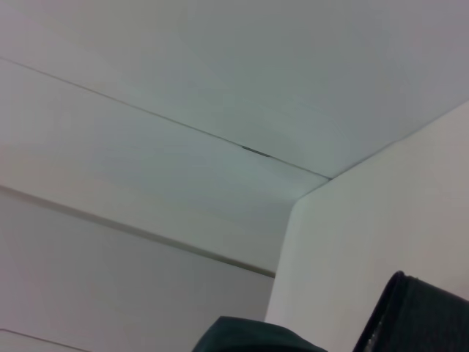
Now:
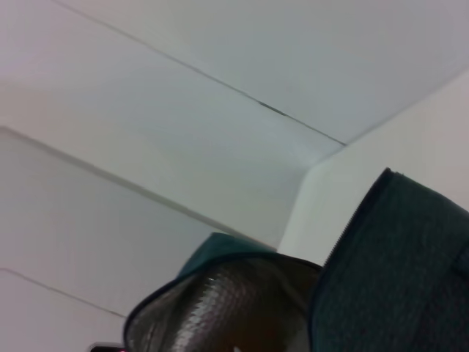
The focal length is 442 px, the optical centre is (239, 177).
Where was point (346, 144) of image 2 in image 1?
[331, 178]
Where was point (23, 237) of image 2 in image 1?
[9, 289]
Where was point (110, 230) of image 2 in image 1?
[98, 272]
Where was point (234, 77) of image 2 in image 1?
[213, 125]
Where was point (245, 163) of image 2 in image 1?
[230, 199]
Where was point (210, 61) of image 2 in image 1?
[187, 113]
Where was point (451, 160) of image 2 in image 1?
[442, 208]
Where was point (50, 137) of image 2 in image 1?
[27, 185]
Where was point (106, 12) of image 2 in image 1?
[76, 75]
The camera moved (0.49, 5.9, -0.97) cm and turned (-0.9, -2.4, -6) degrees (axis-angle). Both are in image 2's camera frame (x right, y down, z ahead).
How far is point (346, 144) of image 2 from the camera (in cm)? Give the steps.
Match in image 1: (331, 178)
Lens distortion: small
Corrected for the turn = (331, 178) rotated by (0.9, 2.4, 6) degrees = (350, 182)
Parallax in y = 182 - 144 = 38 px
Pixels from centre = 182 - 177 = 5 px
Depth = (focal length * move down - pixels from centre * move ahead) / parallax = (442 * 5.9 - 5 * (-0.97)) / 38 = (2607.8 - (-4.85)) / 38 = 2612.65 / 38 = 68.8 cm
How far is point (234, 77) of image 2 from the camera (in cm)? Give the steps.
Match in image 1: (213, 125)
Lens distortion: small
Corrected for the turn = (213, 125) rotated by (0.9, 2.4, 6) degrees = (237, 117)
Parallax in y = 117 - 77 = 40 px
Pixels from centre = 117 - 177 = -60 px
Depth = (focal length * move down - pixels from centre * move ahead) / parallax = (442 * 5.9 - (-60) * (-0.97)) / 40 = (2607.8 - 58.2) / 40 = 2549.6 / 40 = 63.7 cm
